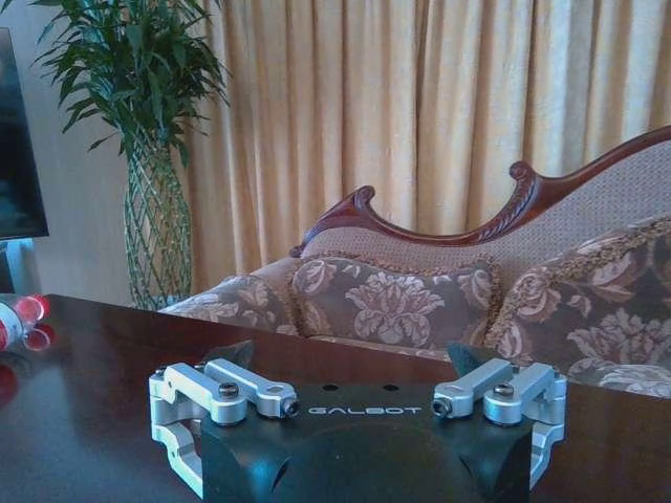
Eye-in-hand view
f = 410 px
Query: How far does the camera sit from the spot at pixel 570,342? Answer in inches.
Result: 42.8 inches
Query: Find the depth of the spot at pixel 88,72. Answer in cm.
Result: 177.5 centimeters
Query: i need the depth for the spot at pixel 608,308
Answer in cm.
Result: 106.5 centimeters
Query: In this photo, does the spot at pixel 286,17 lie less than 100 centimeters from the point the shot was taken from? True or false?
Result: False
